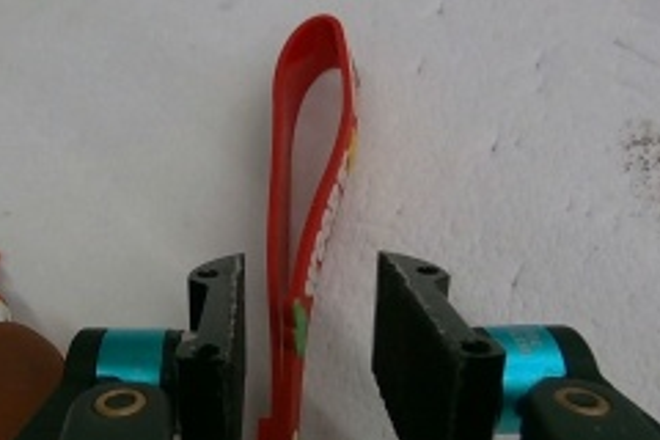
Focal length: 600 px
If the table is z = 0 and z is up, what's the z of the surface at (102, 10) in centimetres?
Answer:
0.0 cm
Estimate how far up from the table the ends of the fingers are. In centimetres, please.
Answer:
1.7 cm
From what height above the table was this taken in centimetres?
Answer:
12.5 cm
